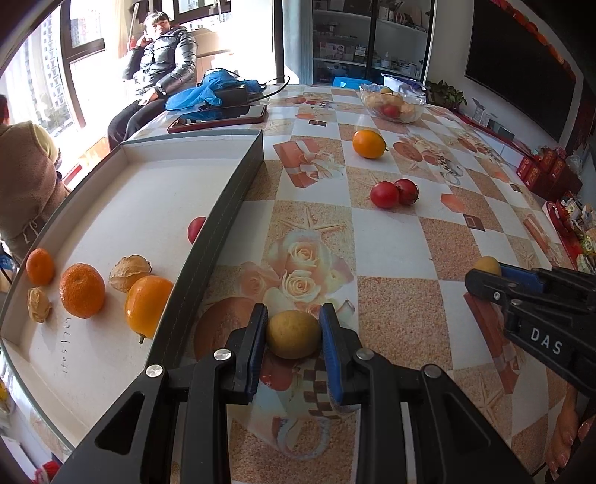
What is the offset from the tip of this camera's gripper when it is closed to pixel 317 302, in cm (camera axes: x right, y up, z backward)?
(1.5, 0.6, -0.2)

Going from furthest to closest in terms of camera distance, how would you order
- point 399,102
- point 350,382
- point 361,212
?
point 399,102 > point 361,212 > point 350,382

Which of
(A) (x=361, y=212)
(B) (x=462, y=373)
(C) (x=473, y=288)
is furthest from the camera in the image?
(A) (x=361, y=212)

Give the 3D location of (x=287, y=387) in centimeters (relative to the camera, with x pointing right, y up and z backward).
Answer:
(-0.3, -6.8, -10.3)

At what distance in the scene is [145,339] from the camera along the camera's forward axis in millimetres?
111

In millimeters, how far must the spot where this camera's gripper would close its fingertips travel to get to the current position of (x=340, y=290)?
33

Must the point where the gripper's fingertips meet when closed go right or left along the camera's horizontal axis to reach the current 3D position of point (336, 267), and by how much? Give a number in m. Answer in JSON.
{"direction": "right", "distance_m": 0.029}

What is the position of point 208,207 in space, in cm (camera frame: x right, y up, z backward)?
(-7.1, 3.9, -18.0)

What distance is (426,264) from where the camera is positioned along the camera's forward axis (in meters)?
0.149

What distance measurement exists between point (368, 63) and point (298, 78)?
0.626 meters

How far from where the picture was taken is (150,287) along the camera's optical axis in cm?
10.1

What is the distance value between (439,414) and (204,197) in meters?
0.212

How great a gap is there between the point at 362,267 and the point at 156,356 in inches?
5.15

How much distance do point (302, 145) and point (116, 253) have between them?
0.733 feet

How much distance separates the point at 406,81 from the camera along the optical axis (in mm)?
1107

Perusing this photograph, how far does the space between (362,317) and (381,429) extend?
0.086m

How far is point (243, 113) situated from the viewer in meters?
0.306

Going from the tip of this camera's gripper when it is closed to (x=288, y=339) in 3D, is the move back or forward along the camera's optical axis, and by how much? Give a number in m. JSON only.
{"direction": "back", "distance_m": 0.031}

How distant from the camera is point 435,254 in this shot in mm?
155

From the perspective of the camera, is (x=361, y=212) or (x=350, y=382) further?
(x=361, y=212)

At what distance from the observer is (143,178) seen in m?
0.212

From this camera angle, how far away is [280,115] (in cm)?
31.2

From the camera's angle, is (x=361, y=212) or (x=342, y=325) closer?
(x=342, y=325)

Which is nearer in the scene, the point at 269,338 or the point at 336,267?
the point at 269,338

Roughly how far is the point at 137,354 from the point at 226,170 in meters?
0.182

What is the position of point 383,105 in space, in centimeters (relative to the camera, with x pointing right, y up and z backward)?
(15.3, 24.8, -30.2)

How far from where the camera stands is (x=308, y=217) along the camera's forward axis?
173 millimetres
